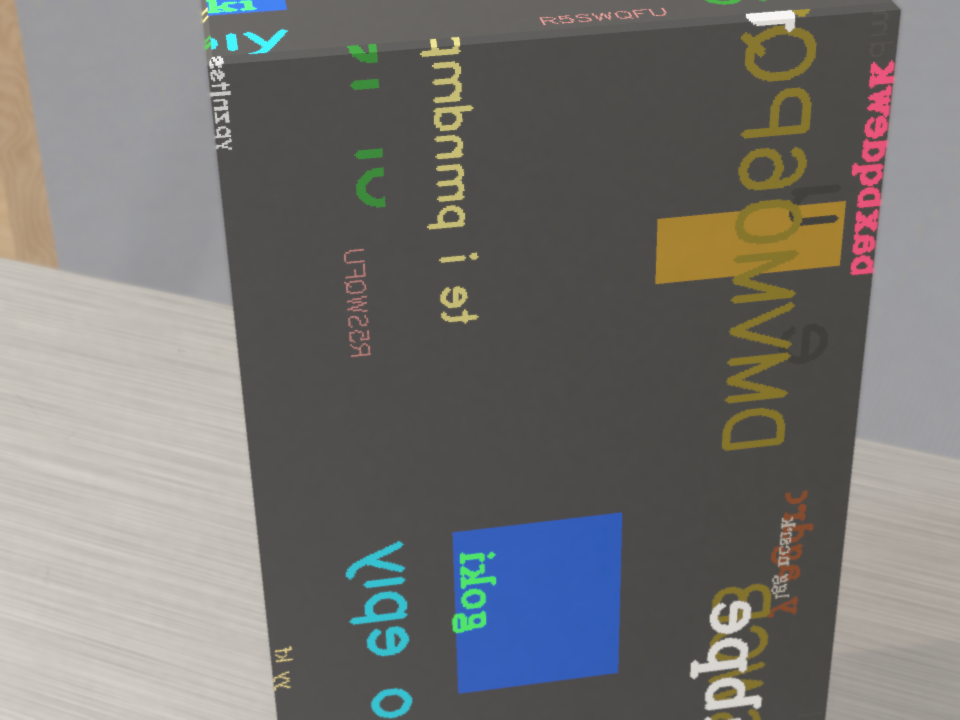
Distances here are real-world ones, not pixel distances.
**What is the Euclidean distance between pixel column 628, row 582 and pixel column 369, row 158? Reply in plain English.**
Estimated: 8.4 cm.

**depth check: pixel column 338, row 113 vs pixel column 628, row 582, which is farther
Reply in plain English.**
It's pixel column 628, row 582.

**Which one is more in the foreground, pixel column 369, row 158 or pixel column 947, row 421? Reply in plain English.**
pixel column 369, row 158

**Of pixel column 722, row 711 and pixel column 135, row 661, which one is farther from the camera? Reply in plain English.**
Probably pixel column 135, row 661.

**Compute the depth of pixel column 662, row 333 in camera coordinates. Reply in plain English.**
25.1 cm, roughly.

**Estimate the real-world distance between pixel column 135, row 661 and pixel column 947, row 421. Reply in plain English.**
That's roughly 177.3 cm.

